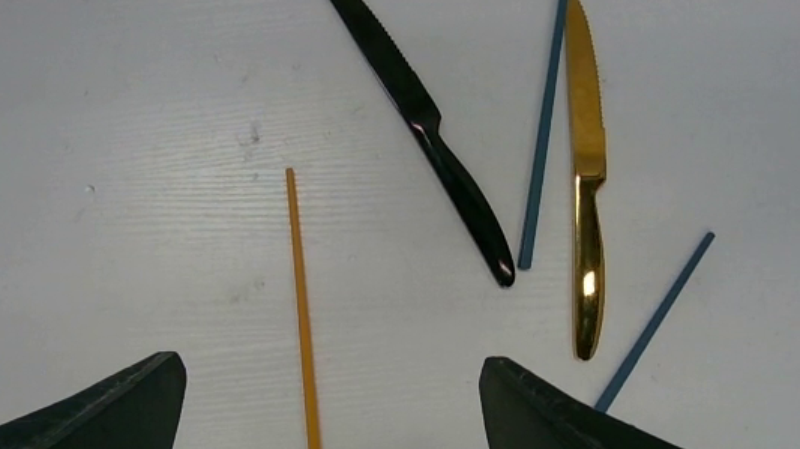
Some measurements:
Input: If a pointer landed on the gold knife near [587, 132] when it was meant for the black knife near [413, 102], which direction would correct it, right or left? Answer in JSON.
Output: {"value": "left"}
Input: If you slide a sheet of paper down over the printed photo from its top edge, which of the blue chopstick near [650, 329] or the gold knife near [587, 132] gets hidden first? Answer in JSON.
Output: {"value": "the gold knife"}
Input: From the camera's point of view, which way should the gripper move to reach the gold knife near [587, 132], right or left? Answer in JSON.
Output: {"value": "right"}
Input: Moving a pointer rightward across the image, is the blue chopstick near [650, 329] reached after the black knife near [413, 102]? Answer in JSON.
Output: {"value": "yes"}
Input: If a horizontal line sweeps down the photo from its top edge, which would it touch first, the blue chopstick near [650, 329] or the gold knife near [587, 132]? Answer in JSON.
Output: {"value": "the gold knife"}
